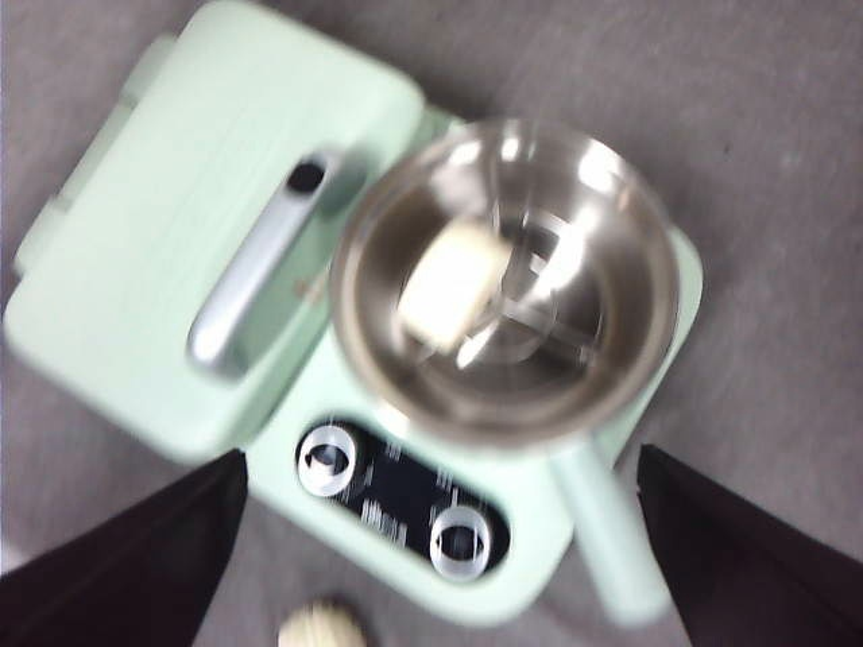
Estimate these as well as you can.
Do you know how wide the smooth cream cylindrical bun at (460, 270) is?
Around 3.8 cm across.
Please report the distance between the lens and the smooth cream cylindrical bun at (460, 270).
28.7 cm or so.
